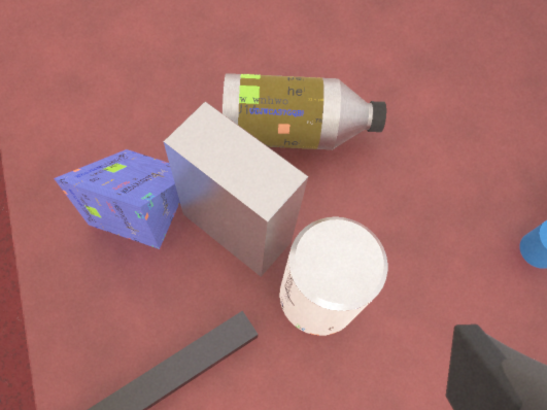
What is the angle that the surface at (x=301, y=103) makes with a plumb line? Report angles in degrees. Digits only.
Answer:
70
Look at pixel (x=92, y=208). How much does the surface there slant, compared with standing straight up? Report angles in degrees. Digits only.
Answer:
0
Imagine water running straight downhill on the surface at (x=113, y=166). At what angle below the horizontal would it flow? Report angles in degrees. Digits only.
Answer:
47
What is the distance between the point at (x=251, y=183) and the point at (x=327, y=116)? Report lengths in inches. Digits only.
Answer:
6
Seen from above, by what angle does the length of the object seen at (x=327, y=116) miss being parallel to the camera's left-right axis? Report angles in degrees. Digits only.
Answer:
2
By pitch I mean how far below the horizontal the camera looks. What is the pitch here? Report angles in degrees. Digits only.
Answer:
65
